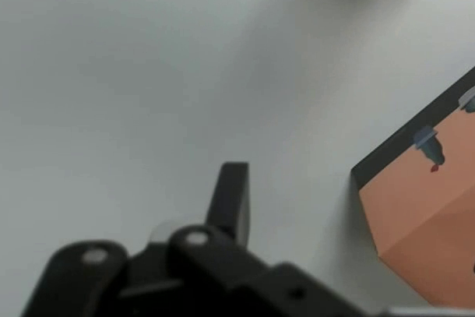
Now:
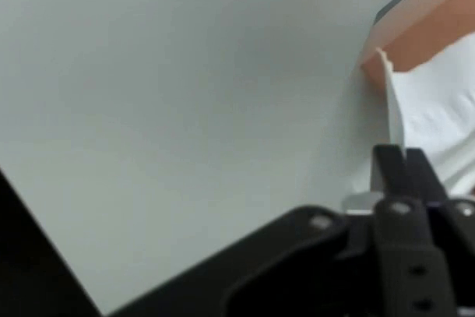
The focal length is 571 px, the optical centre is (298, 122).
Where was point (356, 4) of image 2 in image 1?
[332, 161]
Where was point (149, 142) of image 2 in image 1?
hidden
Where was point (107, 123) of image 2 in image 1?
hidden
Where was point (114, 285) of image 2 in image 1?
out of view
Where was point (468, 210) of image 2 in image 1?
on the gripper
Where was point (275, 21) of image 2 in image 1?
[257, 181]
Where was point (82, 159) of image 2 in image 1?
out of view
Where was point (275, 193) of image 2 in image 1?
out of view
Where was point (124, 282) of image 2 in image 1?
out of view
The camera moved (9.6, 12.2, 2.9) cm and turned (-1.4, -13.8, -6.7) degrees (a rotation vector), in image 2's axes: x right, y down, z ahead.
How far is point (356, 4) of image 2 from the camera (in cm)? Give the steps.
Match in image 1: (332, 161)
Lens distortion: small
Corrected for the turn = (332, 161) rotated by (1.4, 13.8, 6.7) degrees = (470, 161)
Parallax in y = 161 - 4 = 157 px
Pixels from centre = 161 - 122 = 39 px
Depth = (focal length × move down - pixels from centre × move ahead) / parallax = (571 × 12.2 - 39 × 2.9) / 157 = (6966.2 - 113.1) / 157 = 6853.1 / 157 = 43.7 cm
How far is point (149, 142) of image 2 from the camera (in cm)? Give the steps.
Match in image 1: hidden, so can't triangulate
Depth ≈ 53.3 cm
